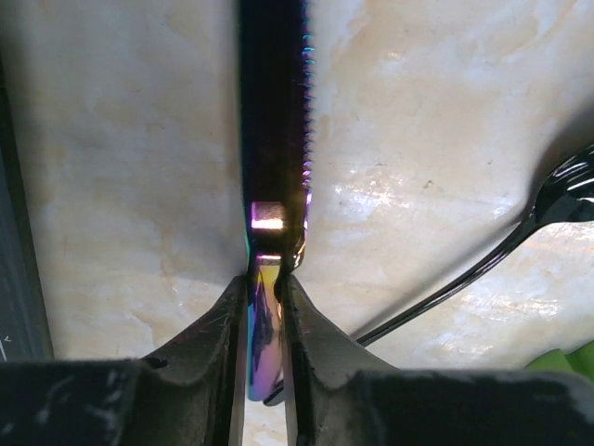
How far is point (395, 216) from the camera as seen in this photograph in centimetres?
12.9

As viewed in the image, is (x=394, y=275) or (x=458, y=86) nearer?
(x=458, y=86)

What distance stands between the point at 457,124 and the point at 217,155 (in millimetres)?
65

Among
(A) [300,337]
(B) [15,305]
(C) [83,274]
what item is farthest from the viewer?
(C) [83,274]

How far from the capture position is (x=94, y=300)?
6.13 inches

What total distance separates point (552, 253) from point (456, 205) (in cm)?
4.4

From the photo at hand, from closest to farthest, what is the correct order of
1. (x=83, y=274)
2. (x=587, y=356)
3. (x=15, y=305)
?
(x=15, y=305), (x=83, y=274), (x=587, y=356)

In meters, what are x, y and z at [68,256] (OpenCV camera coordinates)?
(-0.082, 0.012, 0.139)

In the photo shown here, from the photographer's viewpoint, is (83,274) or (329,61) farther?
(83,274)

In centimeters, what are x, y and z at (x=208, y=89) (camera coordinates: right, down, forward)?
(-2.2, -3.4, 10.0)

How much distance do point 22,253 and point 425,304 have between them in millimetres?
134

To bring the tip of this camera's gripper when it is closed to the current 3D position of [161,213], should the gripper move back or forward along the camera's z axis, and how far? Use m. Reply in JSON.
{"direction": "back", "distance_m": 0.022}

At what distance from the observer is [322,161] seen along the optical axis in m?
0.115

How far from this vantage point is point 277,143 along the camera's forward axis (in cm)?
10.7

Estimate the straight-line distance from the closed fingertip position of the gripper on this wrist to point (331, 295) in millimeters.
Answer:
27

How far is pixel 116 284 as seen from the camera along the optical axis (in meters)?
0.149

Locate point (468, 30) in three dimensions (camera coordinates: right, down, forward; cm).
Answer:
(3.9, -4.4, 9.2)

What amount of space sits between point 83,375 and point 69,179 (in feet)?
0.336

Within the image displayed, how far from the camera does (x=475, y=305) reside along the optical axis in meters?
0.160

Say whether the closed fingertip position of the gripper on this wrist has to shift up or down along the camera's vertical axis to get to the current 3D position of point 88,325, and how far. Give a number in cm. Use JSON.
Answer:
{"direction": "down", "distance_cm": 2.3}

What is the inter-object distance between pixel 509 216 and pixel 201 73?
102 millimetres

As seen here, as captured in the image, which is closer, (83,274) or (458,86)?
(458,86)

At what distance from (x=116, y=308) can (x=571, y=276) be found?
17.4cm

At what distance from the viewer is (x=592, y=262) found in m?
0.145

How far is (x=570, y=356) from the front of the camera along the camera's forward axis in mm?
183

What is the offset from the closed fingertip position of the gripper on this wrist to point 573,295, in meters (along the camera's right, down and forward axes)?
(0.117, 0.006, 0.008)

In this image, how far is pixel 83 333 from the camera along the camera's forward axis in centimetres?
17.1
